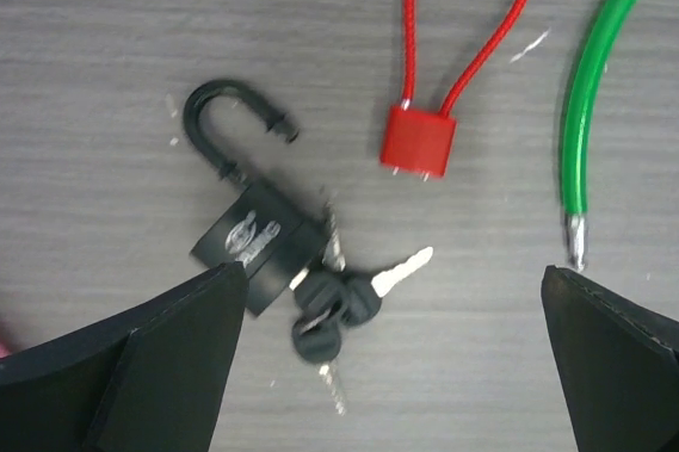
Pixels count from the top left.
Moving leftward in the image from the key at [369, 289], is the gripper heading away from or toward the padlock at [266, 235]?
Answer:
Toward
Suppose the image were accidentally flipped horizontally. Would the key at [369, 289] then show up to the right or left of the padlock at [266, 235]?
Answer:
Left
